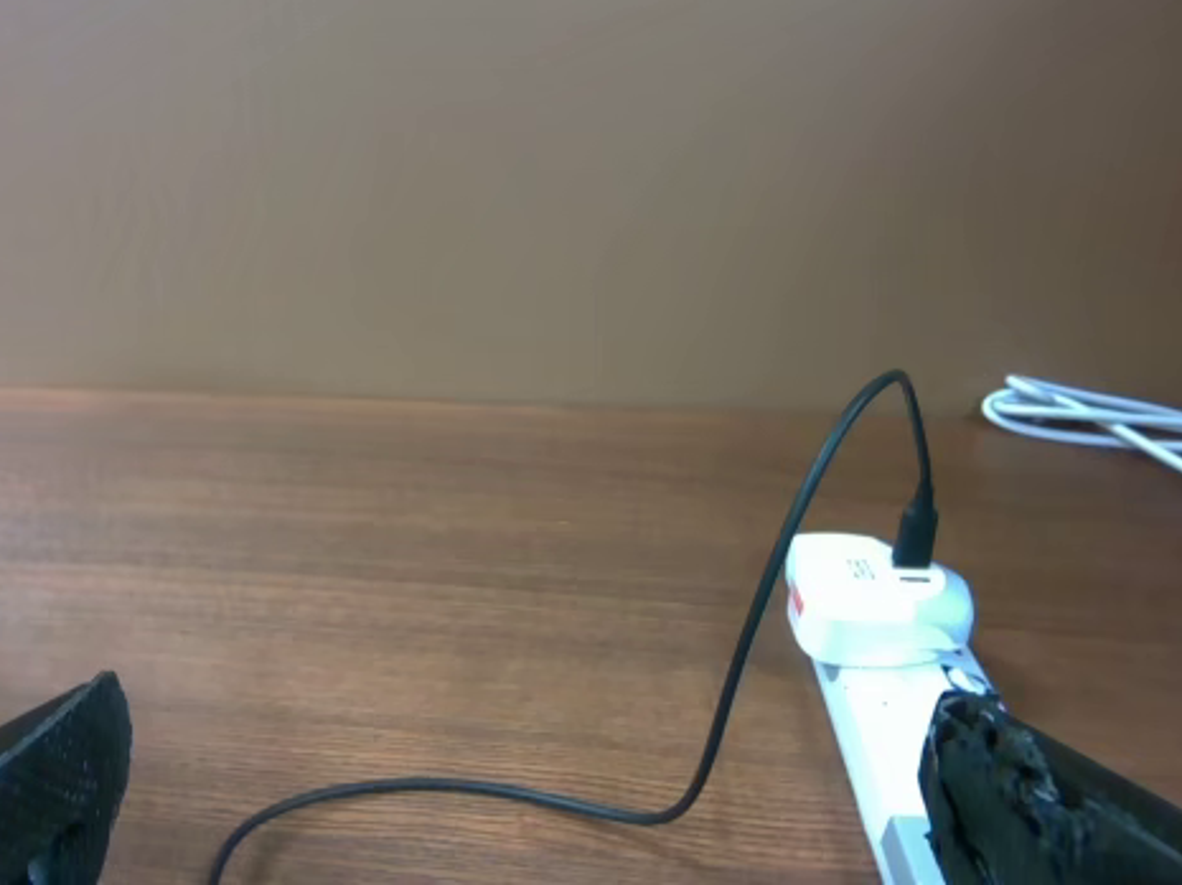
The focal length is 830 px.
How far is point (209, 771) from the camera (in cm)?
31.9
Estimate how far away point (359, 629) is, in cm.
39.7
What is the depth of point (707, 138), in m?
0.556
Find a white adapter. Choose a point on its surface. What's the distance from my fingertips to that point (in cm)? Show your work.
Where the fingertips would meet: pixel (526, 728), depth ≈ 9.5 cm
White adapter: pixel (878, 614), depth ≈ 33.0 cm
Ahead = object depth - fingertip depth = 33.0 - 9.5 = 23.5 cm
Right of the fingertips ≈ 14.1 cm
Down from the fingertips ≈ 4.1 cm
Total distance = √(ahead² + right² + down²) = √(23.5² + 14.1² + 4.1²) = 27.7 cm
